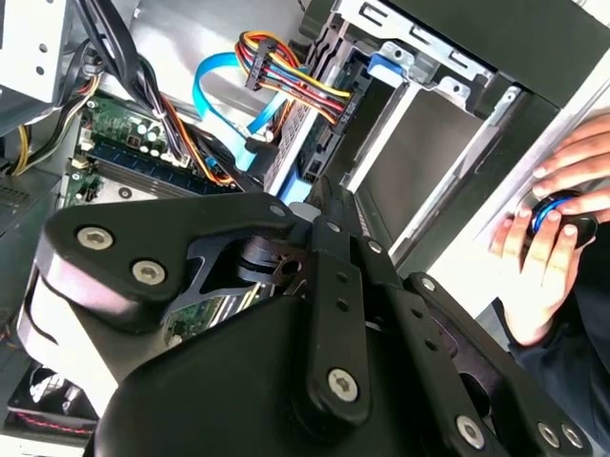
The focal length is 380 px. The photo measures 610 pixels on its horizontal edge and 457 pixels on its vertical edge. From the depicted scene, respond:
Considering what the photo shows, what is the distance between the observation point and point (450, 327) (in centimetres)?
10.6

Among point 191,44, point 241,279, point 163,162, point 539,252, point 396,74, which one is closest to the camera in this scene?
point 241,279

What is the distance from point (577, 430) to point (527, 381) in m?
0.013

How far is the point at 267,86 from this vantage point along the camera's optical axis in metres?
0.187

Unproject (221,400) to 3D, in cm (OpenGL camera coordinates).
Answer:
(-1.3, -2.8, -5.9)

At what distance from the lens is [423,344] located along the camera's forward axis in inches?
3.24

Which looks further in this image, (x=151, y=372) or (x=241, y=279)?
(x=241, y=279)

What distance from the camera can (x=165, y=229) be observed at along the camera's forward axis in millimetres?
83

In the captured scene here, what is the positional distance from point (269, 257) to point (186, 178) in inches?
9.80

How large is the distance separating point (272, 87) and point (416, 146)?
0.143m

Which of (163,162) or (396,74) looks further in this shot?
(163,162)

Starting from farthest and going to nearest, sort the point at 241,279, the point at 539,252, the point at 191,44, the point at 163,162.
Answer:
the point at 539,252, the point at 163,162, the point at 191,44, the point at 241,279

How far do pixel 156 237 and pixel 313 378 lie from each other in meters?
0.043

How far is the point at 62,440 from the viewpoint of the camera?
12.16 inches

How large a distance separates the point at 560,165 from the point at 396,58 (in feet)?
0.980

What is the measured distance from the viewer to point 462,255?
0.460 m

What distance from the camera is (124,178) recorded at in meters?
0.343

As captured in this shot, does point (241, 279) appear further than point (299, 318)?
Yes

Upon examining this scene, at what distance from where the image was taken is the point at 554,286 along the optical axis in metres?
0.404

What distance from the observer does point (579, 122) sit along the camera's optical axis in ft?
1.226

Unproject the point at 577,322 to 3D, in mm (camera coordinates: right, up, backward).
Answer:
(399, -140, -544)

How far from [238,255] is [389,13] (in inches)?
4.76

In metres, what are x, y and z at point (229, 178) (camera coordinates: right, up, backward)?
(-0.063, 0.041, -0.320)
